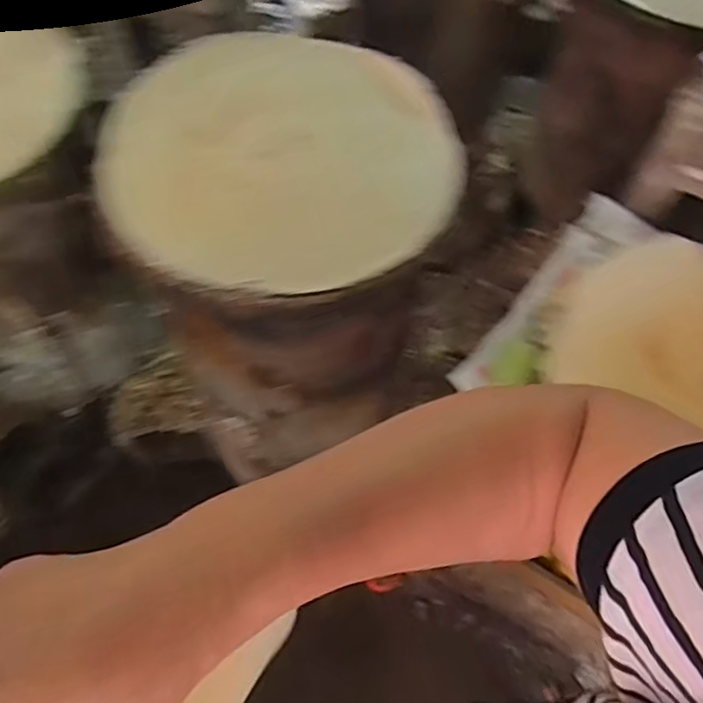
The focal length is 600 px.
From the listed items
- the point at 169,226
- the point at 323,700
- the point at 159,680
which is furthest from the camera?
the point at 323,700

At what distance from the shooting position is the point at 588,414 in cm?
26.9

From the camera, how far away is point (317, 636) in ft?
3.840

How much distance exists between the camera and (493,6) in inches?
44.89

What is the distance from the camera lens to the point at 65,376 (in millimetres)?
940

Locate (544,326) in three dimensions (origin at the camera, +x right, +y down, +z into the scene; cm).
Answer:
(25.1, -3.3, 78.0)

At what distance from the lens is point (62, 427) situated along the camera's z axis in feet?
4.070

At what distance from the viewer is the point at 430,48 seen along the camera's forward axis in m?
1.181

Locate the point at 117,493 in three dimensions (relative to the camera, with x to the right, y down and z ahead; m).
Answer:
(-0.503, 0.305, 1.287)

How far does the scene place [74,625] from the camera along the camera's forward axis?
167mm

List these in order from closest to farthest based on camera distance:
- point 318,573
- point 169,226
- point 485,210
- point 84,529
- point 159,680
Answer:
point 159,680 → point 318,573 → point 169,226 → point 84,529 → point 485,210

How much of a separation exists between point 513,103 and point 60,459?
1.358 m

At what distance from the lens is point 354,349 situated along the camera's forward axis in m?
0.709

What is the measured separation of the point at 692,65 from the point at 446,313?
690 mm

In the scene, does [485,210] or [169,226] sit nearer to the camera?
[169,226]

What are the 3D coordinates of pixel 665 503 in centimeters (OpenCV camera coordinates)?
(10.8, 5.2, 20.6)

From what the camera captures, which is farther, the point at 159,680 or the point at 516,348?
the point at 516,348

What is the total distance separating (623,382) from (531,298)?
0.170 metres

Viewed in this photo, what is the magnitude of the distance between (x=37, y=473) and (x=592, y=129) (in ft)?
4.084

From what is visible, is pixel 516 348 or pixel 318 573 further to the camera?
pixel 516 348

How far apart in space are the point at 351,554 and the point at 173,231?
1.537 ft

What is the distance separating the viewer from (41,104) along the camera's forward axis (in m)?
0.811
